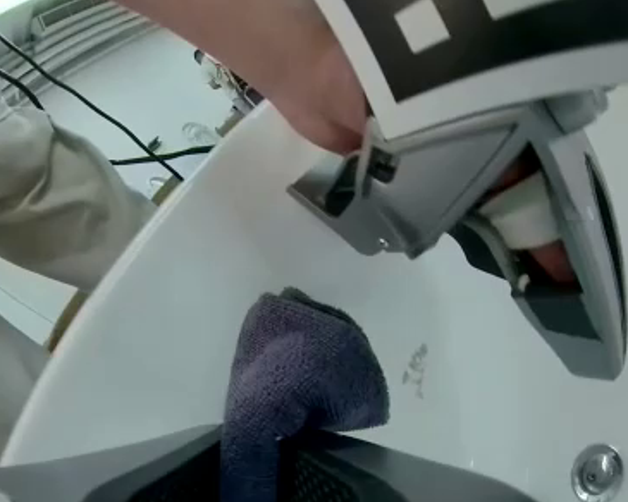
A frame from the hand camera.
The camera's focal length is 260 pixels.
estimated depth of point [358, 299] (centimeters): 16.2
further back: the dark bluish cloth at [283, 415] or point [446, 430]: point [446, 430]
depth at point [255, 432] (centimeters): 7.4
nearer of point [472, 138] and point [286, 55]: point [472, 138]
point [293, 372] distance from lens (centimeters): 8.7
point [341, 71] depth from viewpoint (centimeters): 8.1
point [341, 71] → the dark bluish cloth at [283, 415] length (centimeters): 11.8
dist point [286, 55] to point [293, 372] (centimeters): 11.6
